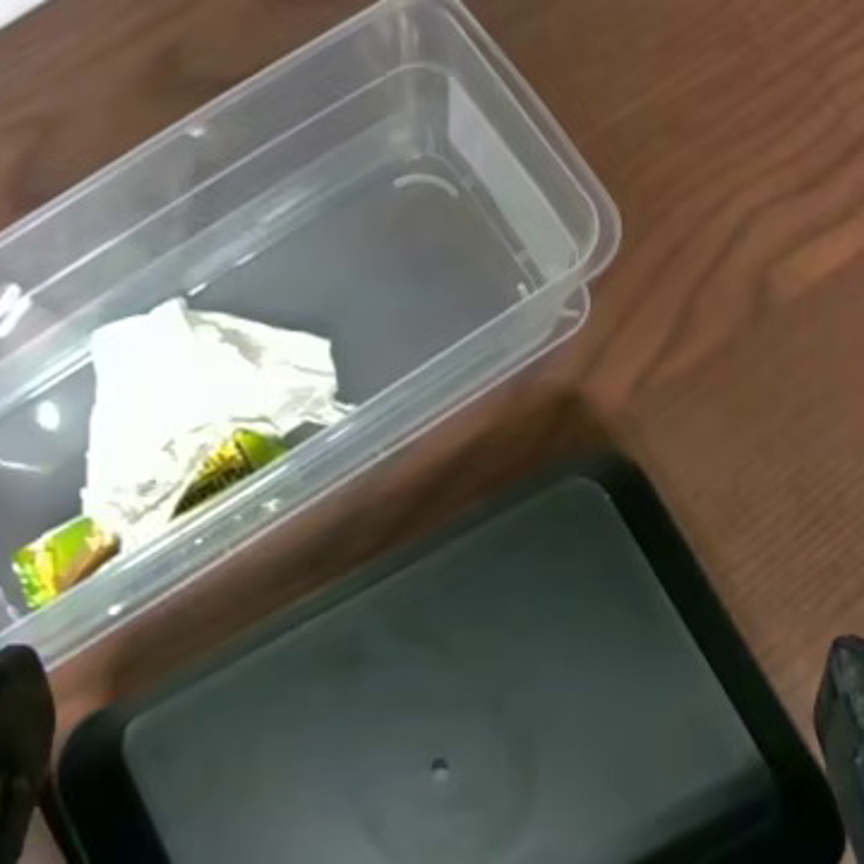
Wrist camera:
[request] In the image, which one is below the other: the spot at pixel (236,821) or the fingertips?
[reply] the spot at pixel (236,821)
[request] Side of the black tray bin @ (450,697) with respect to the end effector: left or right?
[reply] right
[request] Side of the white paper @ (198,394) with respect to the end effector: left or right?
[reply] left
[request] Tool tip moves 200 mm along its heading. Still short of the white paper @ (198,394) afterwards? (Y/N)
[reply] Y
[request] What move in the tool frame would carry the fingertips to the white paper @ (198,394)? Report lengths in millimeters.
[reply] left 100 mm / down 60 mm / forward 252 mm
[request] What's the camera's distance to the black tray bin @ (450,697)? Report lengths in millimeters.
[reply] 343 mm
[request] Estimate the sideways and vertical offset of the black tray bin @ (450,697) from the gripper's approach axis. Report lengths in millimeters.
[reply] right 13 mm / down 179 mm
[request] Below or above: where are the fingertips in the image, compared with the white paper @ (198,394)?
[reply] below
